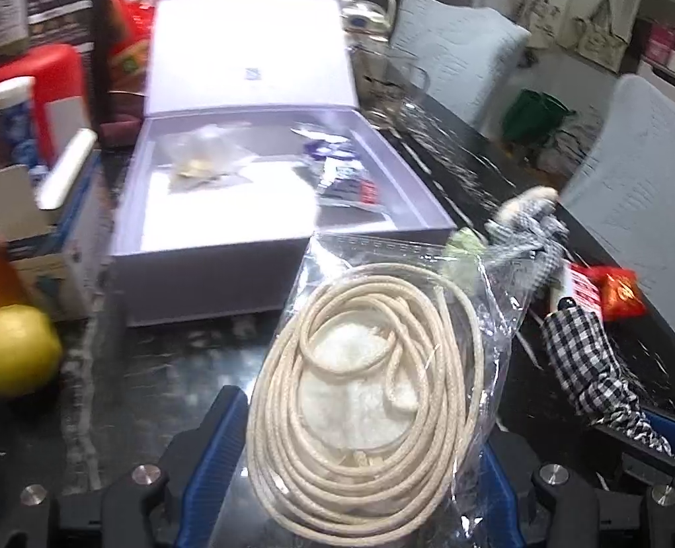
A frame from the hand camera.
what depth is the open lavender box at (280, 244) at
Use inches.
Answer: 9.3 in
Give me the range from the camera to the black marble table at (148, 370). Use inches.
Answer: 8.6 in
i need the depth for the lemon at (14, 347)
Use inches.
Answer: 6.5 in
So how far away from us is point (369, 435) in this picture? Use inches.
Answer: 3.8 in
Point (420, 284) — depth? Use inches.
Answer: 4.9 in
